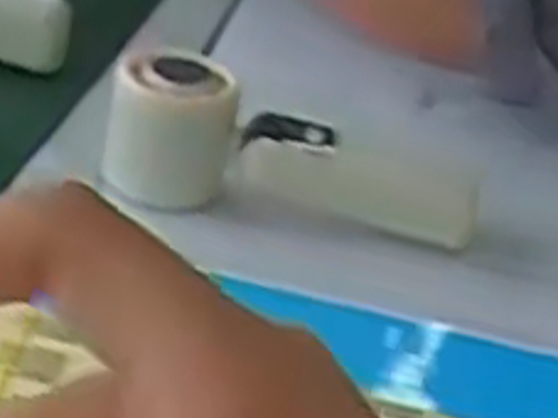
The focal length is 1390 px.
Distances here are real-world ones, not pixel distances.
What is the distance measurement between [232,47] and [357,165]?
0.929 feet

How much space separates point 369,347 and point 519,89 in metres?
0.24

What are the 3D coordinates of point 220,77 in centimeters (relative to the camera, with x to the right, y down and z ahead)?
(-2.6, -5.9, 62.6)

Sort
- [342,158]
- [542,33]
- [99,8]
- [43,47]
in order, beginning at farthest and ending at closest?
[99,8], [43,47], [542,33], [342,158]

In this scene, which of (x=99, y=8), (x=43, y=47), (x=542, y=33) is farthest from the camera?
(x=99, y=8)

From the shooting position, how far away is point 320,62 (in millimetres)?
802

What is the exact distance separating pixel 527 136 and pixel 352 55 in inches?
4.14

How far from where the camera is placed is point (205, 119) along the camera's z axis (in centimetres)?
62.2

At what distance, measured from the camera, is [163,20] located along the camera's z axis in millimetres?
880

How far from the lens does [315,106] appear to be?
0.86 metres

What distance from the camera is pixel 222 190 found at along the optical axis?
64.6 cm

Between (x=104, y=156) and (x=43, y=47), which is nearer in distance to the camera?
(x=104, y=156)

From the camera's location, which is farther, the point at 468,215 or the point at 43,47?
the point at 43,47

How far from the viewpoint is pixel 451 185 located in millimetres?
636

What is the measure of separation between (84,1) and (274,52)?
17.6cm

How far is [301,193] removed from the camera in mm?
630

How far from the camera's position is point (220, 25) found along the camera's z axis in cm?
84.6

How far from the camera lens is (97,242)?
20.4 cm

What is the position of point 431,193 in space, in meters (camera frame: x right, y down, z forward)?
(0.066, -0.007, 0.620)

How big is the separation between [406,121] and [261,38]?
0.10 m

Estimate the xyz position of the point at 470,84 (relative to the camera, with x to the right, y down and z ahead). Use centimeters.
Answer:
(10.0, -6.5, 75.4)

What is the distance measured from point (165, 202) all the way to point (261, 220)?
4.6 cm

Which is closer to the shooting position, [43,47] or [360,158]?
[360,158]
